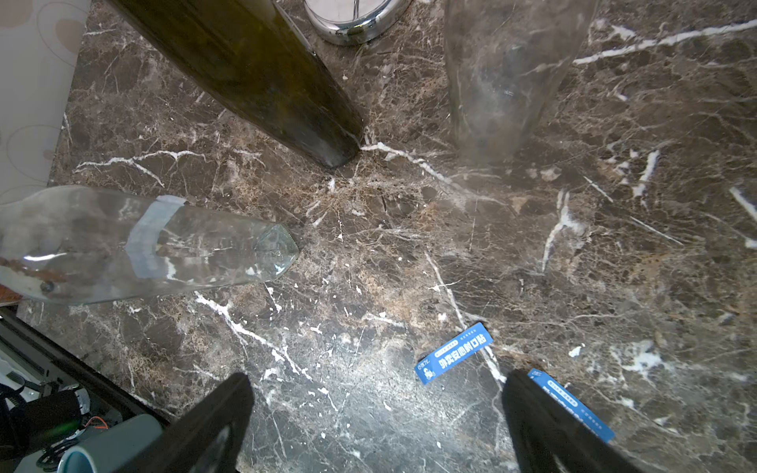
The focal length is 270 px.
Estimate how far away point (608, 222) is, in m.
0.227
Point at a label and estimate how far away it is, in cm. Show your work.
Pixel: (474, 339)
Edges: (417, 375), (487, 331)
Apparent size = √((487 − 417)² + (375 − 331)²) = 83 px
Real size ≈ 7.8 cm
Distance from the camera = focal length × real size ÷ apparent size = 270 × 7.8 ÷ 83 = 25.4 cm
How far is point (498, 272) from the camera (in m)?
0.250
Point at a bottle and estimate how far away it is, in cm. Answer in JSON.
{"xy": [235, 43], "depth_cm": 14.7}
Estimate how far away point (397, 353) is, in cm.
27.3
